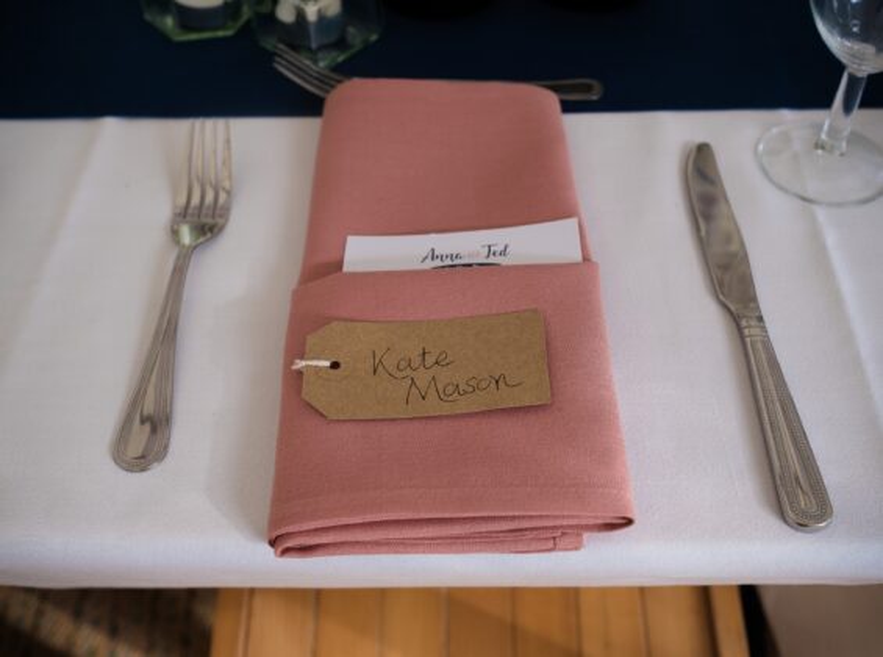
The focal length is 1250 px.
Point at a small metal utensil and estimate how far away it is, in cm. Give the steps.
Location: (333, 78)
Edge pixels: (274, 66), (602, 91)
Span in pixels = √((602 - 274)² + (91 - 66)²) = 329 px
True span ≈ 17.2 cm
Depth = focal length · true span / span in pixels = 1250 · 17.2 / 329 = 65.3 cm
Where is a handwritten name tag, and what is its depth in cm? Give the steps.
Location: (427, 366)
Edge pixels: (305, 373), (546, 360)
Span in pixels = √((546 - 305)² + (373 - 360)²) = 241 px
True span ≈ 9.7 cm
Depth = focal length · true span / span in pixels = 1250 · 9.7 / 241 = 50.3 cm
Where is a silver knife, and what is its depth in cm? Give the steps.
Location: (758, 348)
Edge pixels: (693, 147), (815, 529)
Span in pixels = √((815 - 693)² + (529 - 147)²) = 401 px
True span ≈ 17.1 cm
Depth = focal length · true span / span in pixels = 1250 · 17.1 / 401 = 53.3 cm
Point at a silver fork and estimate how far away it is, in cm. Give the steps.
Location: (188, 233)
Edge pixels: (132, 471), (216, 121)
Span in pixels = √((216 - 132)² + (471 - 121)²) = 360 px
True span ≈ 16.8 cm
Depth = focal length · true span / span in pixels = 1250 · 16.8 / 360 = 58.3 cm
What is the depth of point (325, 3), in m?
0.663
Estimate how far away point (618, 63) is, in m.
0.672
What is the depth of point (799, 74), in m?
0.664
